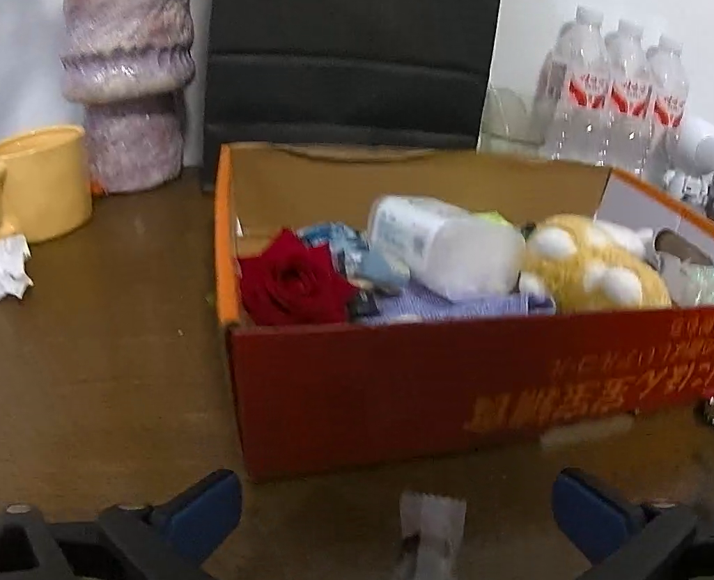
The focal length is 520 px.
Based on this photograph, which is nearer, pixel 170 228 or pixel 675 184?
pixel 170 228

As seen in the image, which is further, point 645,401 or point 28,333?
point 28,333

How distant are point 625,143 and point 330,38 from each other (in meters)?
0.380

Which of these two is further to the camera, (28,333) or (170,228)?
(170,228)

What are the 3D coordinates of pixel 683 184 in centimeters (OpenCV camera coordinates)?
(43.0, -15.4, 59.0)

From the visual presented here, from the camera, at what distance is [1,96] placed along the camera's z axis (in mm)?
482

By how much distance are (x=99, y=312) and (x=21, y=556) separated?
0.760 feet

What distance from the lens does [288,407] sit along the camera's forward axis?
0.169 meters

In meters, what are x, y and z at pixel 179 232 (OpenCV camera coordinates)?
(-0.137, -0.046, 0.385)

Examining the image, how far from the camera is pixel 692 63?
0.555 meters

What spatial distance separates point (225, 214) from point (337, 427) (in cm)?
10.8

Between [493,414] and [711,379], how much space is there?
0.466 ft

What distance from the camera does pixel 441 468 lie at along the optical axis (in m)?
0.200

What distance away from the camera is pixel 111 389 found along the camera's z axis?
0.228m

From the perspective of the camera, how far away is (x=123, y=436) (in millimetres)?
202

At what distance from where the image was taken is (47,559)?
0.066 meters

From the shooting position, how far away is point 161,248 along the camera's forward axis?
1.183ft
